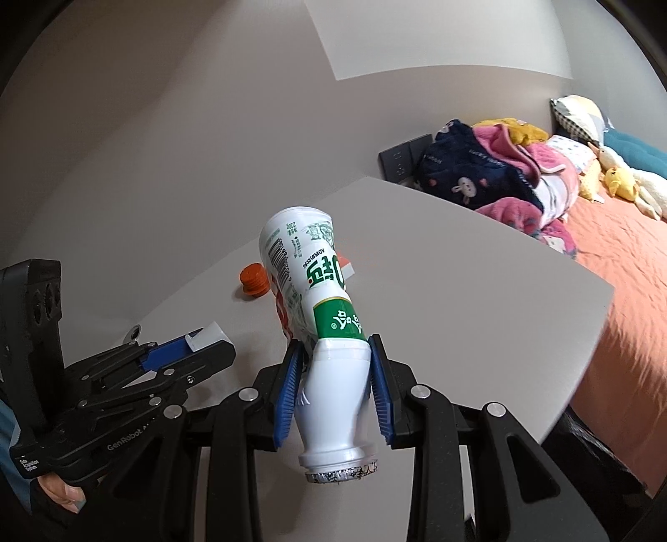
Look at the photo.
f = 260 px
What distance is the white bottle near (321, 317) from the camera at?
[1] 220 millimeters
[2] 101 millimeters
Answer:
[2] 101 millimeters
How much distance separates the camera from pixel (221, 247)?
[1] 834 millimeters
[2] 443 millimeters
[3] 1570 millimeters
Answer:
[2] 443 millimeters
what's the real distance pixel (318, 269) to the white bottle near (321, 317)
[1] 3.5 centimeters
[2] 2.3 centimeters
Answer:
[2] 2.3 centimeters
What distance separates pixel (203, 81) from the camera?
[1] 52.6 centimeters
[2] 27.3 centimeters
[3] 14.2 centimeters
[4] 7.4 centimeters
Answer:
[2] 27.3 centimeters
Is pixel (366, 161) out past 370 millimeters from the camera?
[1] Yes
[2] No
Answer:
[1] Yes
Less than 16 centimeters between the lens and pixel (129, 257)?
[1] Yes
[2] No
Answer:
[2] No
